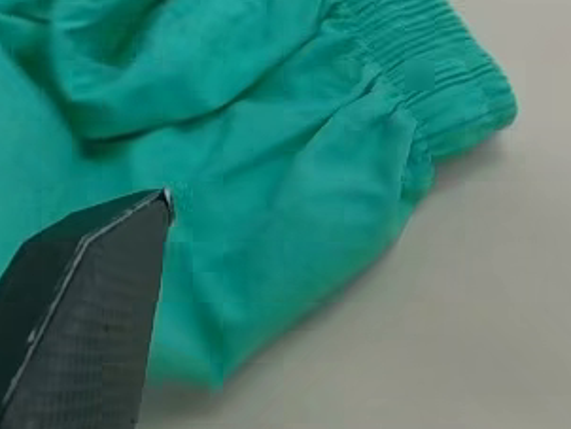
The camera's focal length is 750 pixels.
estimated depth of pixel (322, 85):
20.0 cm
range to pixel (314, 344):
17.5 cm
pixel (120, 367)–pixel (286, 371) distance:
9.5 cm
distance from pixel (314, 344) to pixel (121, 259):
9.8 cm
